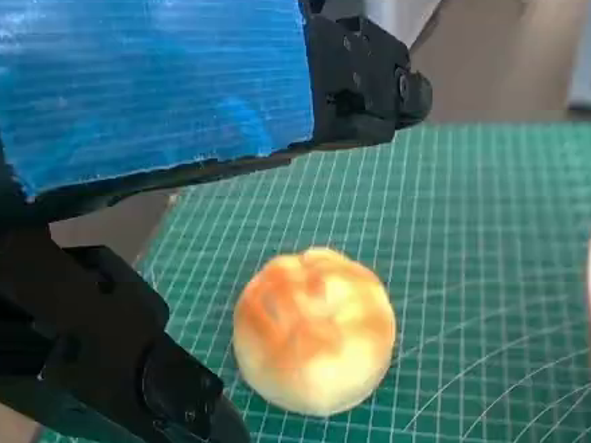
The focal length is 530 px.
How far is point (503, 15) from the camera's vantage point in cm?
179.8

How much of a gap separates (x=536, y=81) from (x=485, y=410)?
1.47m

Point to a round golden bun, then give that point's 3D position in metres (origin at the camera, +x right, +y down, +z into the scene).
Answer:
(314, 329), at (0.008, 0.045, 0.216)

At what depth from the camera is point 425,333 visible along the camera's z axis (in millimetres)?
261

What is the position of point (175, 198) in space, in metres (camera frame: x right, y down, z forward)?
(-0.085, -0.016, 0.376)

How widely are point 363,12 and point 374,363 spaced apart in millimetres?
1526

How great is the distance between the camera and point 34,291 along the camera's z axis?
0.237 ft

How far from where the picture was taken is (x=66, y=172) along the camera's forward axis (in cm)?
5.5

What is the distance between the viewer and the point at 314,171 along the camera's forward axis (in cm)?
37.2

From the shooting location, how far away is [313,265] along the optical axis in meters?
0.24

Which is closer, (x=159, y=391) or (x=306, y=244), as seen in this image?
(x=159, y=391)

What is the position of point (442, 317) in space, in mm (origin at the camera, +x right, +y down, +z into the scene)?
(75, 49, 266)

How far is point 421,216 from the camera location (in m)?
0.32

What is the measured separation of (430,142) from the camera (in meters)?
0.37

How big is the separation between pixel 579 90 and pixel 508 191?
127.8 centimetres

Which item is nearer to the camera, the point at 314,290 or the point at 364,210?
the point at 314,290

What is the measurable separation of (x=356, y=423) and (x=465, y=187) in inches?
6.80

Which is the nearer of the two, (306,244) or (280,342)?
(280,342)
